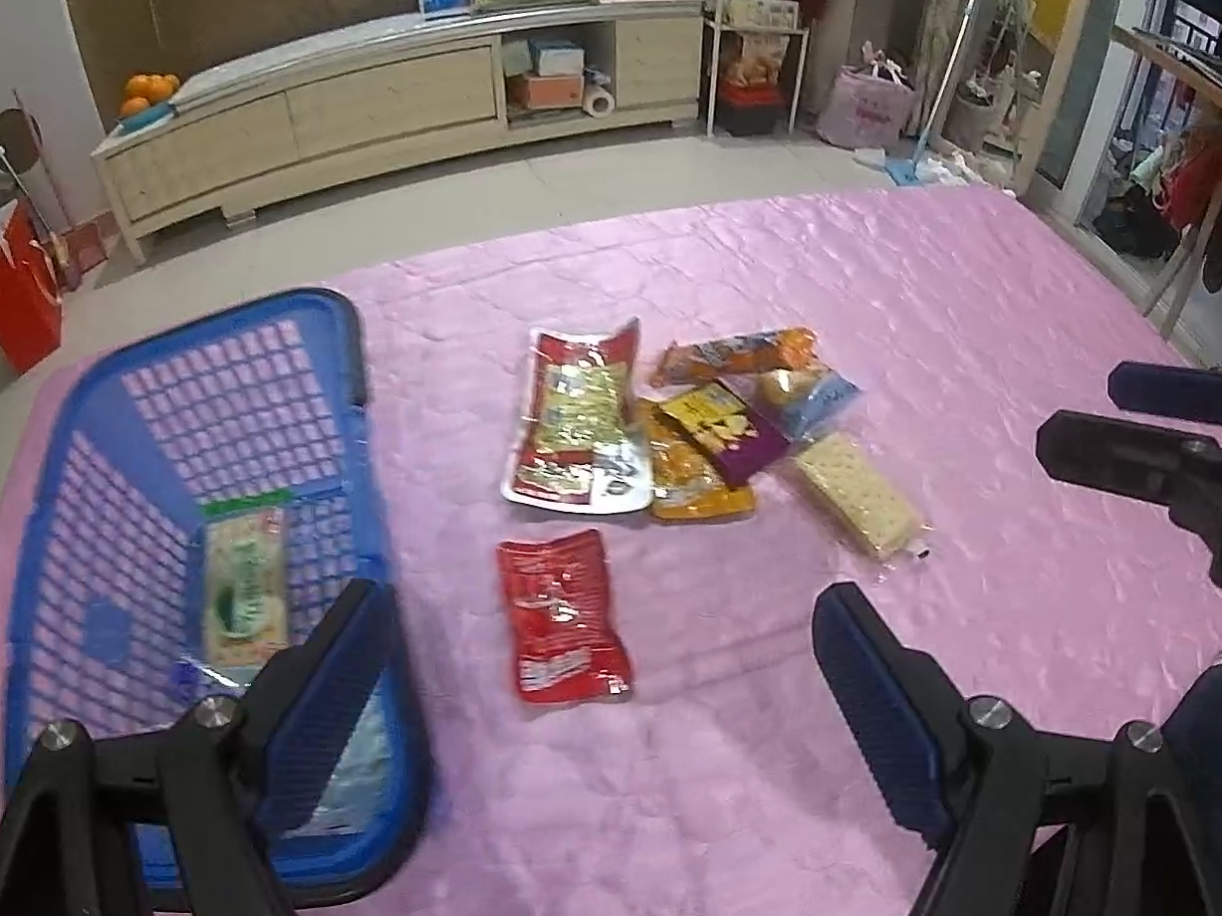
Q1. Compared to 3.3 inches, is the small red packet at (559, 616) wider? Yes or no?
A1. no

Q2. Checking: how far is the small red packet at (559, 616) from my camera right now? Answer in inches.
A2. about 11.4 inches

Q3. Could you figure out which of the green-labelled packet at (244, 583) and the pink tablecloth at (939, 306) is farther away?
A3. the pink tablecloth

